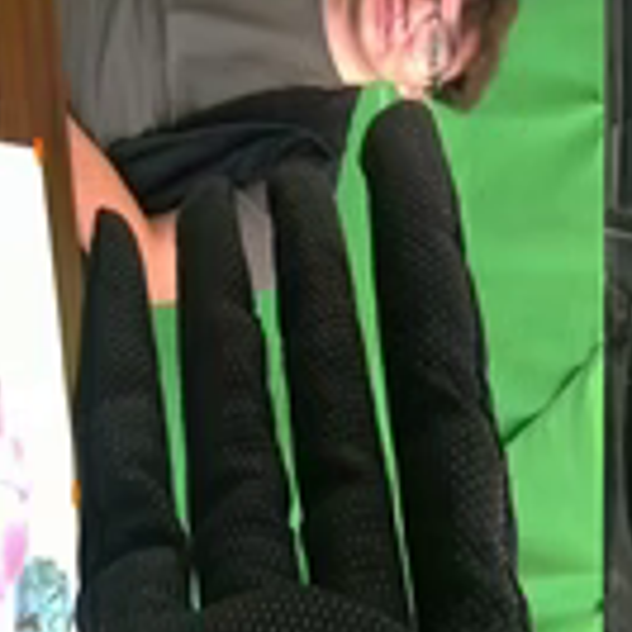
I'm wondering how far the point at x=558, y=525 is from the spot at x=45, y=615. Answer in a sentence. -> The vector from the spot at x=45, y=615 to the point at x=558, y=525 has a length of 146 centimetres.
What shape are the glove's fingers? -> Long, with rounded tips
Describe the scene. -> Four fingers of a black, textured glove fill the foreground, in front of a bright green backdrop. Behind them is a person in a grey top, with only part of the face in view, and the picture appears turned on its side. A white surface with faint pink and bluish patterns is at the left edge.
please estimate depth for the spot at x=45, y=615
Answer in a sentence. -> Looking through the camera, the spot at x=45, y=615 is about 32 centimetres away.
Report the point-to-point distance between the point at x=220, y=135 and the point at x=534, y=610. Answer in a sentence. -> Measured in 3D, the distance from the point at x=220, y=135 to the point at x=534, y=610 is 119 centimetres.
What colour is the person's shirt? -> The person's shirt is grey.
